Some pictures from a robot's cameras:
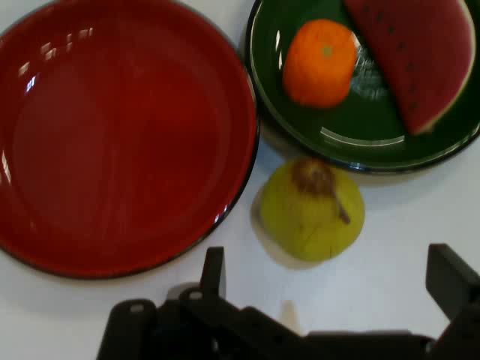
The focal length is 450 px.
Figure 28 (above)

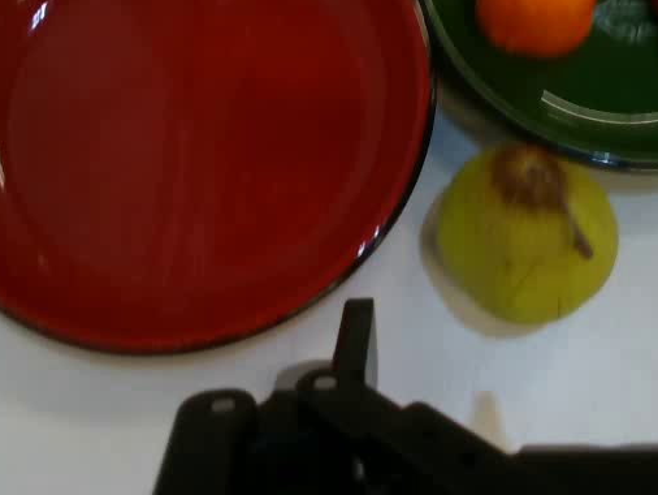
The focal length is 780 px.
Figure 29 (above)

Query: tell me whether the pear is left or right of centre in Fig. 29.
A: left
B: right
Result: B
